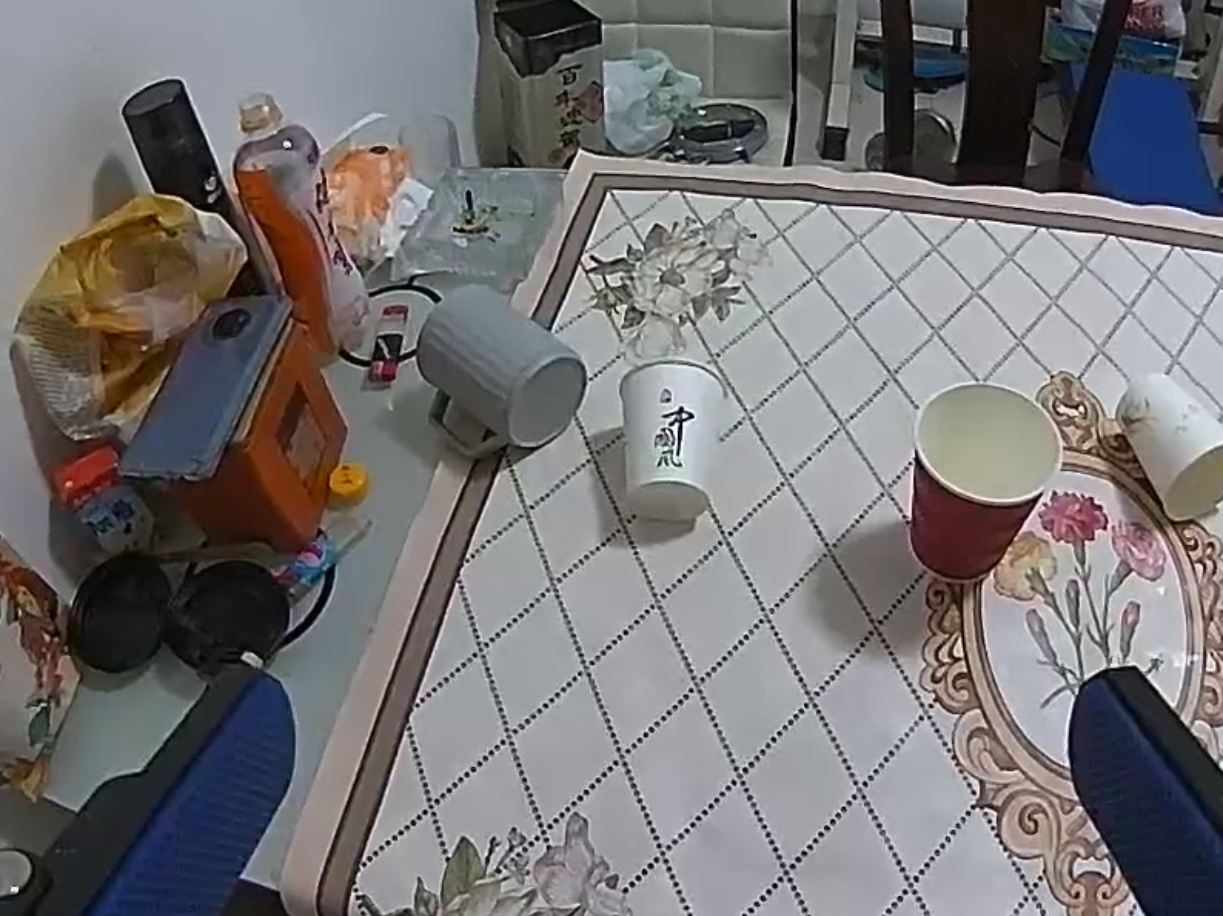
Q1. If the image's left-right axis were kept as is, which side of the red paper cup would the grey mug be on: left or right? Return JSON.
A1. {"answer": "left"}

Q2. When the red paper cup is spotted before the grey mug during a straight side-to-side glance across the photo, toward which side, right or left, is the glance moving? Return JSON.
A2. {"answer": "left"}

